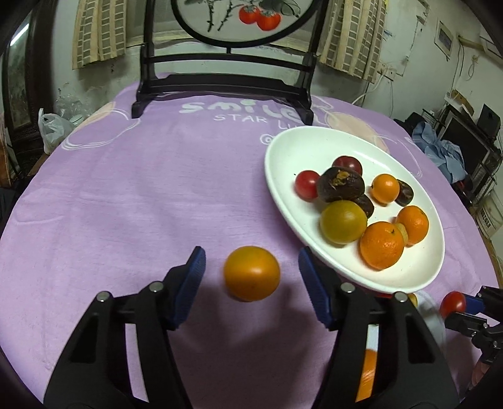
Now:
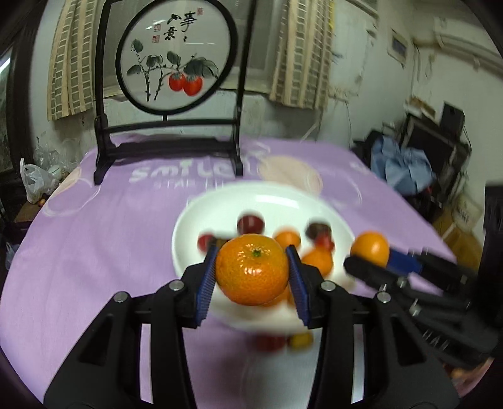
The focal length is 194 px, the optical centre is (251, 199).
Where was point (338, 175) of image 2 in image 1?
[399, 144]
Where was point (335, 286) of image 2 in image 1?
on the gripper
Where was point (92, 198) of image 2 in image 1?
[130, 128]
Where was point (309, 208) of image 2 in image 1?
[388, 167]
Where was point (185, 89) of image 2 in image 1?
[258, 23]
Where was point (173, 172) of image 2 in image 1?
[235, 108]
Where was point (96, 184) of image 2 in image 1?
[133, 117]
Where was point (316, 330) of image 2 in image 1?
[412, 296]
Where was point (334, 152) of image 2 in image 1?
[389, 123]
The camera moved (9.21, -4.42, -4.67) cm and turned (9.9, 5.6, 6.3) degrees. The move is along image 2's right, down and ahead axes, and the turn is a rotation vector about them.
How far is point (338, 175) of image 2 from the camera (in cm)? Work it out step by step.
Match in image 1: (399, 144)
Lens distortion: too large to triangulate
Estimated depth: about 47.3 cm
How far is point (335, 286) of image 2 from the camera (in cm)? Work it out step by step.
Match in image 1: it moves with the camera, so can't triangulate
Estimated depth: about 7.1 cm
